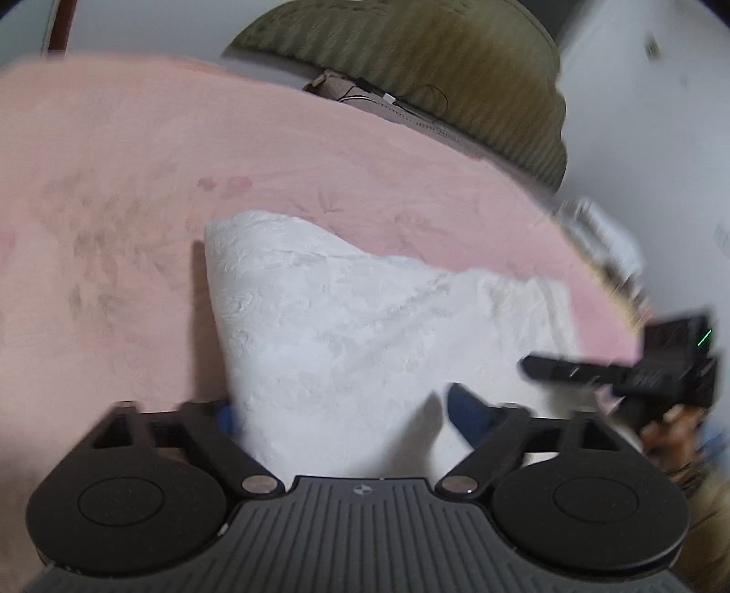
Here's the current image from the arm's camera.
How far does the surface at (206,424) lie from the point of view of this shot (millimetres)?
82 mm
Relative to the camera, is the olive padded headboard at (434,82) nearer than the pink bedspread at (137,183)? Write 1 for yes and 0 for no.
0
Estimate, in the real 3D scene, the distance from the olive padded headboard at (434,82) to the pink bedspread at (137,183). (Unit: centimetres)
139.7 cm
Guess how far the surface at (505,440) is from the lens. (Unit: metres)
0.077 m
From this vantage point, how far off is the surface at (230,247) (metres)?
0.139 m
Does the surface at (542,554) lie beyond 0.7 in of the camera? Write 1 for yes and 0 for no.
1
